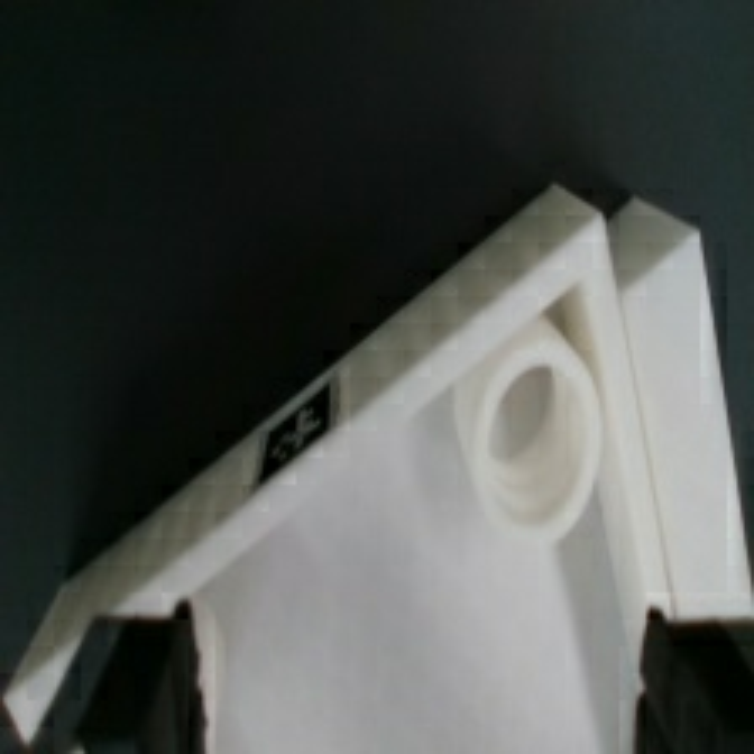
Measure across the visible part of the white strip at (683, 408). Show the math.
Real span ≈ 2.2 cm
Opposite edges: (641, 415), (724, 402)
Apparent span = sqrt((724 - 641)^2 + (415 - 402)^2) = 84 px
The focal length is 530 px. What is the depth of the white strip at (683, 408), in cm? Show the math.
Distance from the camera = focal length * real span / apparent span = 530 * 2.2 / 84 = 13.9 cm
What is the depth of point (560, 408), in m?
0.151
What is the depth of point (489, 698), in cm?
18.3
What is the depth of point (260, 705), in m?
0.177
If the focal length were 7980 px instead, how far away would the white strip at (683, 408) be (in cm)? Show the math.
Distance from the camera = focal length * real span / apparent span = 7980 * 2.2 / 84 = 209.0 cm
